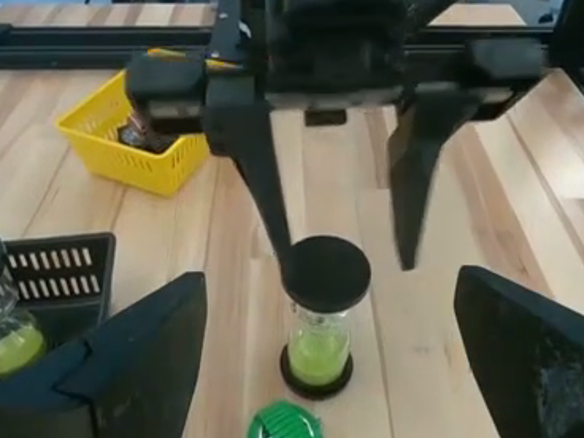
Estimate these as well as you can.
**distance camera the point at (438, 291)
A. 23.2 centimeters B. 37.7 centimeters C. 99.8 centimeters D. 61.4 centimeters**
B.

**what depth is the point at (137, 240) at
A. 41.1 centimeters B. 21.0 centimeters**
A.

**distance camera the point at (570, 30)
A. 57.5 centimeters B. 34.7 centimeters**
A.

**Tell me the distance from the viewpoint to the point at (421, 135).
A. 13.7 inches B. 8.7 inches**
B.

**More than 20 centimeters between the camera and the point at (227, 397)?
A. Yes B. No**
A.

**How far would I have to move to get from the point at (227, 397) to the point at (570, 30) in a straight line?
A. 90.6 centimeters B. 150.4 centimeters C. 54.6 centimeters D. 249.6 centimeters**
C.

